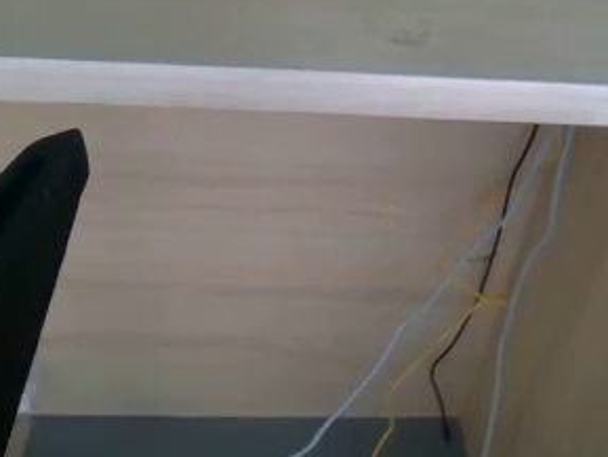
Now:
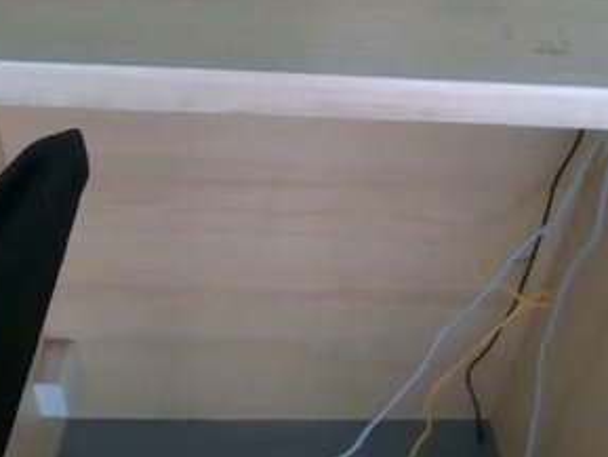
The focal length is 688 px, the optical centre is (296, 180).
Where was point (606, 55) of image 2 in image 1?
[465, 44]
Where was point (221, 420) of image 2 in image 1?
[188, 417]
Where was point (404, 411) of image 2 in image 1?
[366, 409]
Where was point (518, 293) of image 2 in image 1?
[478, 292]
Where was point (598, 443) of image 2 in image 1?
[552, 440]
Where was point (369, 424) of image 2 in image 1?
[326, 421]
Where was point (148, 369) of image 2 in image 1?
[112, 366]
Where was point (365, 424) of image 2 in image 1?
[322, 421]
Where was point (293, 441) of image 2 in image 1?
[258, 438]
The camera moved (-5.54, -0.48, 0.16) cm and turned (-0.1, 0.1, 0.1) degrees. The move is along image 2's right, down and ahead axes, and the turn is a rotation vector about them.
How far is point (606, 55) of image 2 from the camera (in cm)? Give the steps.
Match in image 1: (465, 44)
Lens distortion: small
Without the rotation = (465, 44) rotated by (0.1, -0.1, -0.1) degrees = (464, 43)
Disparity in x = 464 − 606 = -142 px
Pixels from centre = 464 − 296 = 168 px
Depth = (focal length × move right − pixels from centre × move ahead) / disparity = (688 × (-5.54) − 168 × 0.16) / (-142) = (-3811.52 − 26.88) / (-142) = -3838.4 / (-142) = 27.0 cm
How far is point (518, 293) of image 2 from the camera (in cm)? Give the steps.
Match in image 1: (478, 292)
Lens distortion: small
Without the rotation = (478, 292) rotated by (0.1, -0.1, -0.1) degrees = (477, 290)
Disparity in x = 477 − 518 = -41 px
Pixels from centre = 477 − 296 = 181 px
Depth = (focal length × move right − pixels from centre × move ahead) / disparity = (688 × (-5.54) − 181 × 0.16) / (-41) = (-3811.52 − 28.96) / (-41) = -3840.48 / (-41) = 93.7 cm
